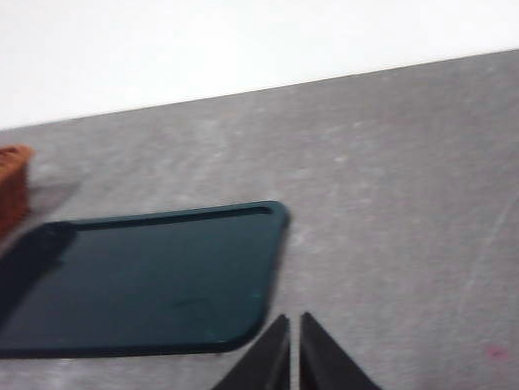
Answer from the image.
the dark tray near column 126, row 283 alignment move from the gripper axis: 13.0 centimeters left; 10.1 centimeters down
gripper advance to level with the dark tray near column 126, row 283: 20.7 centimeters
